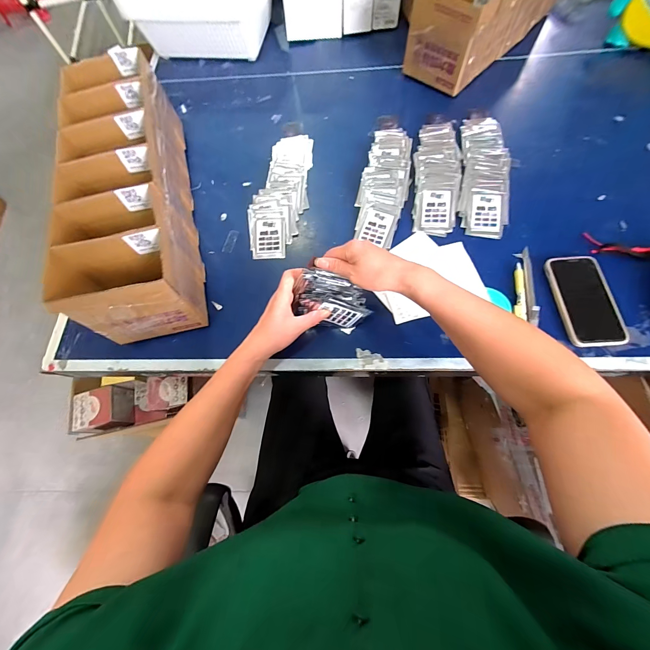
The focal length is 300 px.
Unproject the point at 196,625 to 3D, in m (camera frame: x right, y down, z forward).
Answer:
(-0.090, 0.210, 0.210)

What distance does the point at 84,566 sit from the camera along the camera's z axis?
271mm

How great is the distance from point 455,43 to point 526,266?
0.491 meters

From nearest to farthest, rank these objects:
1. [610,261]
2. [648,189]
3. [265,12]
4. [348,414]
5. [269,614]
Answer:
[269,614], [610,261], [648,189], [265,12], [348,414]

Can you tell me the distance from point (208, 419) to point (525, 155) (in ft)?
2.481

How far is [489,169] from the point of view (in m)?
0.576

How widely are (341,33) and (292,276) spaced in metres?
0.814

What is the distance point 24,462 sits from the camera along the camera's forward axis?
1.297m

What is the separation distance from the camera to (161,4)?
2.419 ft

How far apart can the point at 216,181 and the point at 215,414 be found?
50.5cm

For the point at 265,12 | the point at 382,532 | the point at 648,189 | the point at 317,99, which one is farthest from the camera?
the point at 265,12

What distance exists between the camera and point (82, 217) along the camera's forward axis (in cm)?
44.9

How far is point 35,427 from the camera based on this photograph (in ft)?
4.402

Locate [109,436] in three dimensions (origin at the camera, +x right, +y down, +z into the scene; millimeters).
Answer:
(-926, 477, 1292)

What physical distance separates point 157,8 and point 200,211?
582 mm

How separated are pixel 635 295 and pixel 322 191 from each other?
56.0 centimetres

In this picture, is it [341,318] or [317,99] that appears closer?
[341,318]

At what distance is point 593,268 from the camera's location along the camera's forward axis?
48.9cm

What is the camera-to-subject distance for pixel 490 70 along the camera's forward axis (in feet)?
2.399

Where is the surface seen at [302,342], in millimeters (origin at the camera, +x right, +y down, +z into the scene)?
(-36, 29, 493)

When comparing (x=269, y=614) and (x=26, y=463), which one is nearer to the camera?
(x=269, y=614)

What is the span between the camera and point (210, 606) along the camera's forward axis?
0.740 ft
